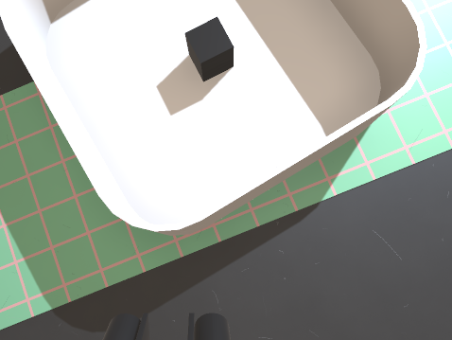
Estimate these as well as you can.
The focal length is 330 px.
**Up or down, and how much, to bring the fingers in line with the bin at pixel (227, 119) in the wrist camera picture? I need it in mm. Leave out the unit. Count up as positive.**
+57

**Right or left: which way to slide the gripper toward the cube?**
right

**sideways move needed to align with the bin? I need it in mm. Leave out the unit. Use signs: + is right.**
+33

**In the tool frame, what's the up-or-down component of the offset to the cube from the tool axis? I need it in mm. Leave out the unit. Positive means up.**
+112

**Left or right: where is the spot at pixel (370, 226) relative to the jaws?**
right

